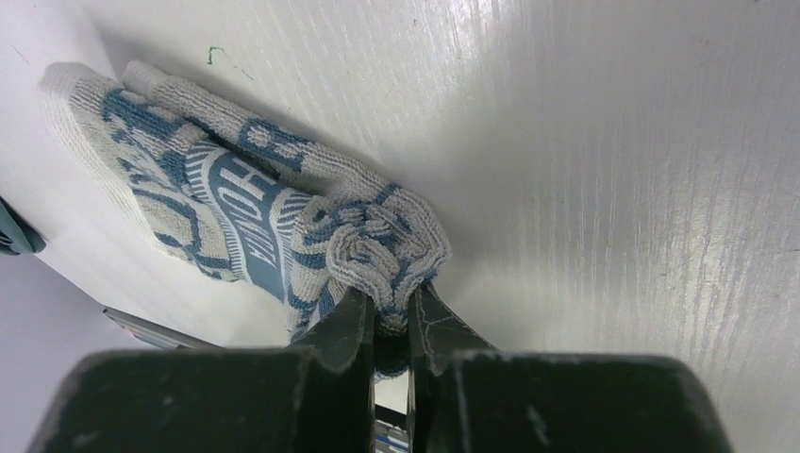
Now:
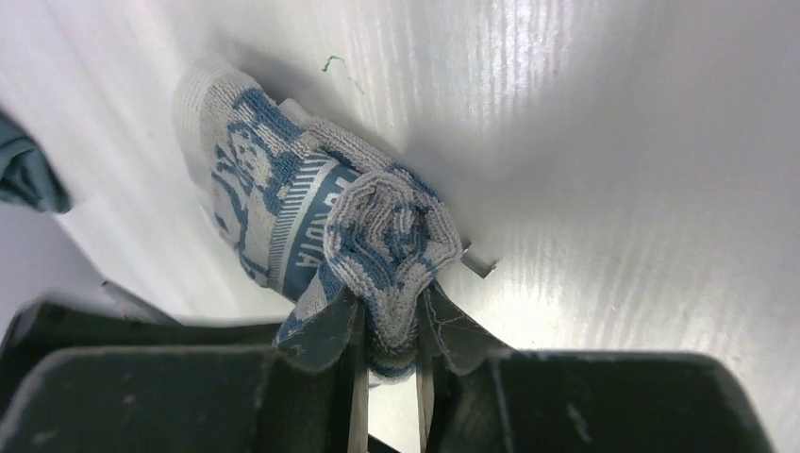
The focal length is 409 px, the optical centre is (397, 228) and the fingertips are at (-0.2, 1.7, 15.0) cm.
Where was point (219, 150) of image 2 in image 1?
[124, 162]
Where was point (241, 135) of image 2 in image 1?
[126, 143]
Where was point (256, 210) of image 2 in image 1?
[195, 207]
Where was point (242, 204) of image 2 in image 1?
[182, 203]
